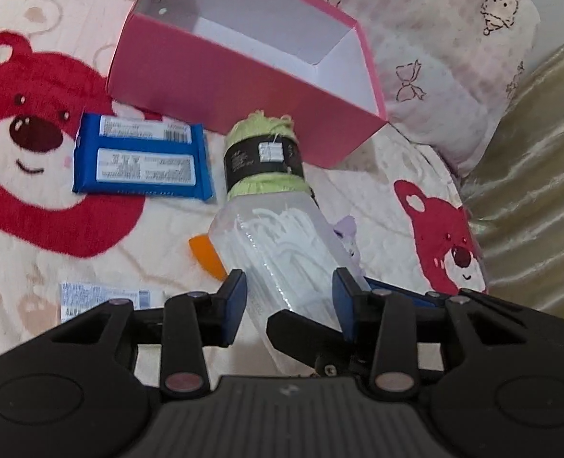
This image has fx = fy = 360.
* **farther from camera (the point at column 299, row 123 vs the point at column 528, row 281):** the point at column 528, row 281
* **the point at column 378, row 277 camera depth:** 409 mm
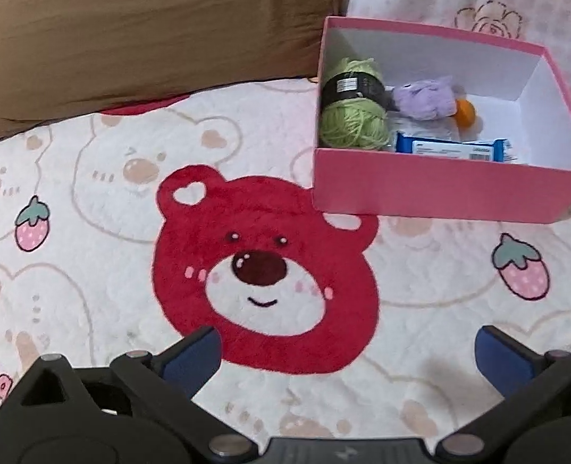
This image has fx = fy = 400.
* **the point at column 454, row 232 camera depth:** 398 mm
